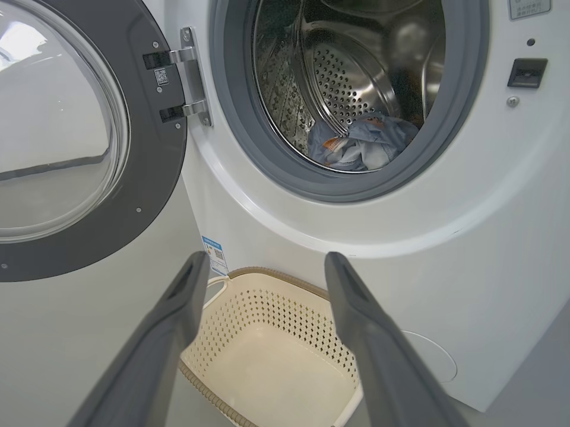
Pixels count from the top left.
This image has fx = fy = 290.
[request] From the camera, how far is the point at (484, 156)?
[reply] 10.6 in.
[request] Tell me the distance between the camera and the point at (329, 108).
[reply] 25.6 in.
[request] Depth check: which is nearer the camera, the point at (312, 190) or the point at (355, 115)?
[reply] The point at (312, 190).
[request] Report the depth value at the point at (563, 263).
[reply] 10.2 in.
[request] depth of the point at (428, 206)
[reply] 12.7 in.
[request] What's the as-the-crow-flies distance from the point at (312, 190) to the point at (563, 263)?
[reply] 10.1 in.
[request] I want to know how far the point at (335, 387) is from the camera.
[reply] 18.5 in.
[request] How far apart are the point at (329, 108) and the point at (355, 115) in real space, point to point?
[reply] 2.3 in.
